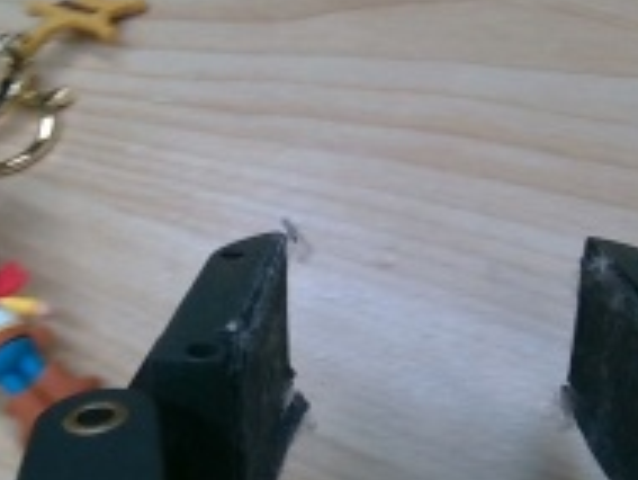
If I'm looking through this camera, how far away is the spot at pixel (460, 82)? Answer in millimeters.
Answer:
163
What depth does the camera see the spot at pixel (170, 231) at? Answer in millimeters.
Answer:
152
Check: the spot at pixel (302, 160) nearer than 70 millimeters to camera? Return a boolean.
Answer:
False
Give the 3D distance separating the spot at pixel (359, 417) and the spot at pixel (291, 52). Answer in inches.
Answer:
3.7
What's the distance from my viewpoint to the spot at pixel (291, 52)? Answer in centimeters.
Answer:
17.7
